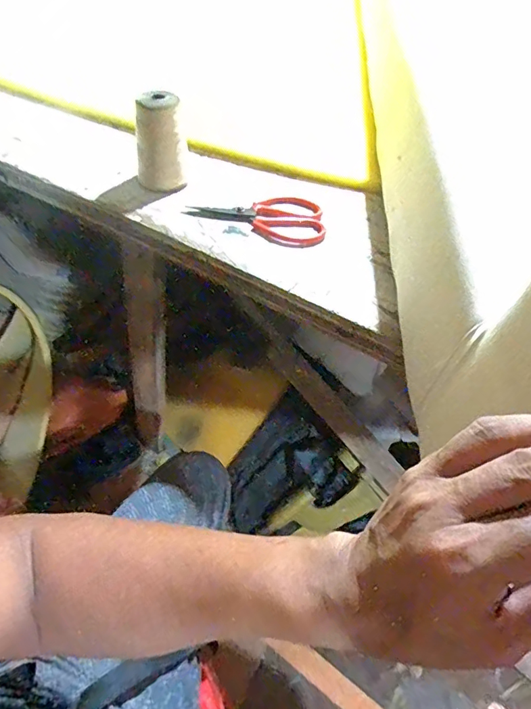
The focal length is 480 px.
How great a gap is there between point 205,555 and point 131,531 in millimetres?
60

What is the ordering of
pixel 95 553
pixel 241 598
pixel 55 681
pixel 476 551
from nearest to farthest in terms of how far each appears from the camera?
1. pixel 476 551
2. pixel 241 598
3. pixel 95 553
4. pixel 55 681

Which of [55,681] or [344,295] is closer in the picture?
[55,681]

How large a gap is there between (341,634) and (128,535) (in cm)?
15.4

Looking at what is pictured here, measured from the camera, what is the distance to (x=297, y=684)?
3.099 feet

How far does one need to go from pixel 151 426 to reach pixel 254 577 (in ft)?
2.866

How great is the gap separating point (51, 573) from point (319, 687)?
839 millimetres

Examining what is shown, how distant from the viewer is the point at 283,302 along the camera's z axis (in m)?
0.593

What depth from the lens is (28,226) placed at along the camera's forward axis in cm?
113.8

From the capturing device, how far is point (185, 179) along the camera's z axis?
2.205 ft

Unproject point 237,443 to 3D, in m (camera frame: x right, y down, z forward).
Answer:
(-0.067, 0.209, 1.144)

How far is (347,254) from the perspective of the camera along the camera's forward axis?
63.5cm

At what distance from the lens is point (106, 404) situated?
1111 mm

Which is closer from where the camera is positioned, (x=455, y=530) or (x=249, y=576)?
(x=455, y=530)

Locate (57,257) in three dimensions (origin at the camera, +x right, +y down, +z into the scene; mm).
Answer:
(-525, -246, 1200)

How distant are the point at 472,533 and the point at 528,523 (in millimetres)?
21

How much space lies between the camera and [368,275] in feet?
2.022

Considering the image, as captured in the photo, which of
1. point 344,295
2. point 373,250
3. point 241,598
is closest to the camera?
point 241,598

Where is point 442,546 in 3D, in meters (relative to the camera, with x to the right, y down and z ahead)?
(0.072, 0.077, 0.198)

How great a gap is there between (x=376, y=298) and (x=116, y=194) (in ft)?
1.254

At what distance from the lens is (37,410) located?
1.096 meters

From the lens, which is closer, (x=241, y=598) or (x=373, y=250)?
(x=241, y=598)

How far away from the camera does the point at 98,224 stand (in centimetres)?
67.2
